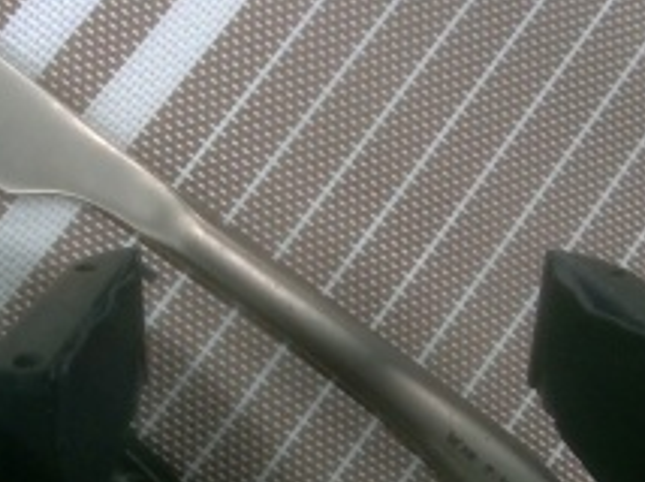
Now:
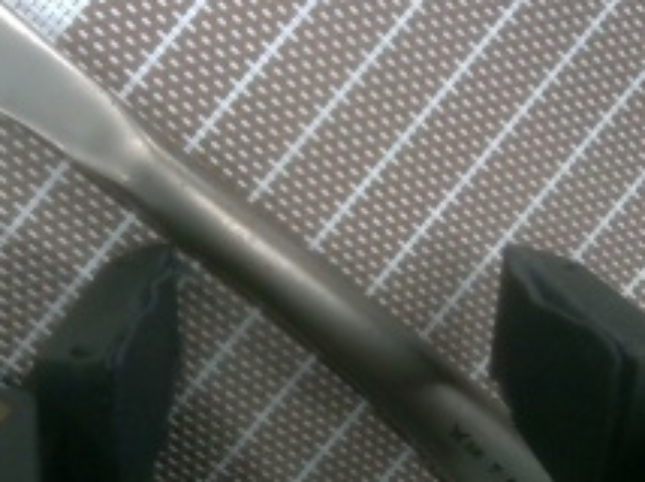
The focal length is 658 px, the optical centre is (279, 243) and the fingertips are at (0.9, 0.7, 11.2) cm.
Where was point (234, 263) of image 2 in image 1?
[263, 308]
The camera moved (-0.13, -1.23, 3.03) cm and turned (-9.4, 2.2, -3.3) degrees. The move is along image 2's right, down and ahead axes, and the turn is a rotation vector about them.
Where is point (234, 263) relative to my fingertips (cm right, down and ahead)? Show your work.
Same point in image 1: (263, 308)
Lens distortion: small
With the camera's turn undone = (263, 308) rotated by (9.4, -2.2, 3.3) degrees = (237, 198)
Parallax in y = 198 − 263 = -65 px
Pixels from centre = 198 − 243 = -45 px
Depth = (focal length × move down − pixels from centre × move ahead) / parallax = (658 × (-1.23) − (-45) × 3.03) / (-65) = (-809.34 − (-136.35)) / (-65) = -672.99 / (-65) = 10.4 cm
Right of the camera = (x − centre x) × depth / focal length = (234 − 279) × 10.4 / 658 = -0.7 cm
Down from the camera = (y − centre y) × depth / focal length = (263 − 243) × 10.4 / 658 = 0.3 cm
Offset = (right, down, depth) − fingertips = (-0.7, 0.3, 10.4) − (0.9, 0.7, 11.2) = (-1.6, -0.4, -0.8) cm
Between the fingers? yes
